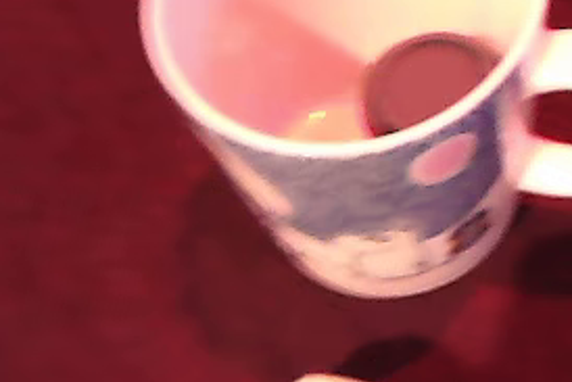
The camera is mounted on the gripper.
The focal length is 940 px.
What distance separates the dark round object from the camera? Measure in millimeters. ~221 mm
